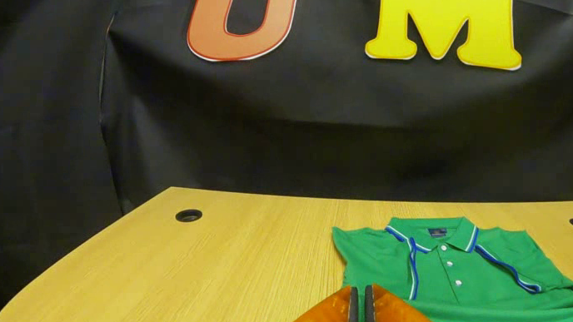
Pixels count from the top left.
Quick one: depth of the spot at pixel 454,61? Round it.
It's 44 centimeters away.
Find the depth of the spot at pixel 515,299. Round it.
Depth: 18 centimeters.
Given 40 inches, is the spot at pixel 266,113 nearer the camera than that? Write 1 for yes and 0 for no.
1
